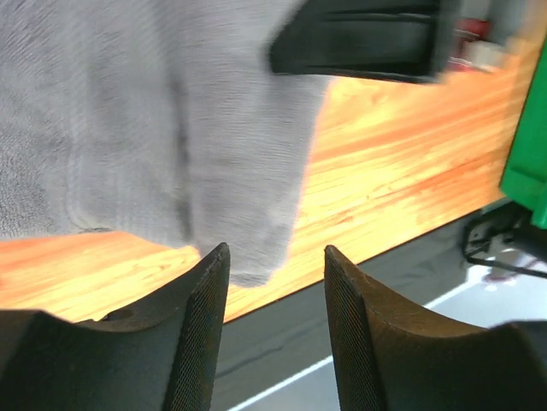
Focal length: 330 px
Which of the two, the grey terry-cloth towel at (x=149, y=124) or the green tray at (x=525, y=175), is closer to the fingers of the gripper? The grey terry-cloth towel
